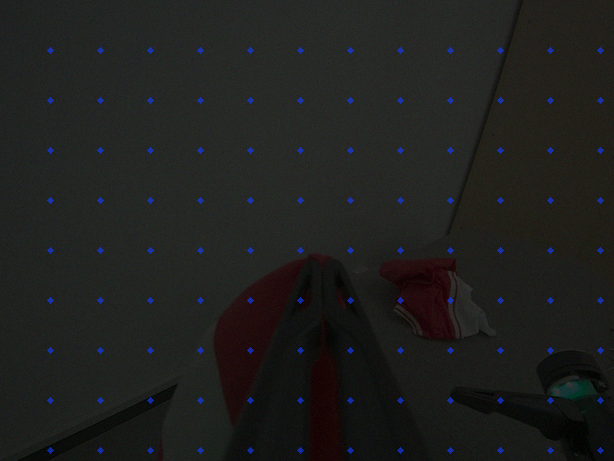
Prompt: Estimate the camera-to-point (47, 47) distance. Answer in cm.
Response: Approximately 42.8 cm.

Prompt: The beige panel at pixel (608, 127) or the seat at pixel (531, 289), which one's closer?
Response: The seat.

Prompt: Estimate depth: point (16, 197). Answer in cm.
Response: Approximately 45.2 cm.

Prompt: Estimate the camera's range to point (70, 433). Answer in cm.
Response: Approximately 60.9 cm.

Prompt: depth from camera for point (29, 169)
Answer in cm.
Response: Approximately 45.4 cm.

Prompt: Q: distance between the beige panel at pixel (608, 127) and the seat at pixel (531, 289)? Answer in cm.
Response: Approximately 99.2 cm.

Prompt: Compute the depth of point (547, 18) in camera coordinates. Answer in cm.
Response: Approximately 129.6 cm.

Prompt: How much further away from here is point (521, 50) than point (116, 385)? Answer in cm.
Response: Approximately 72.6 cm.

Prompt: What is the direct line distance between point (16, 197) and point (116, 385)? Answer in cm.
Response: Approximately 44.0 cm.

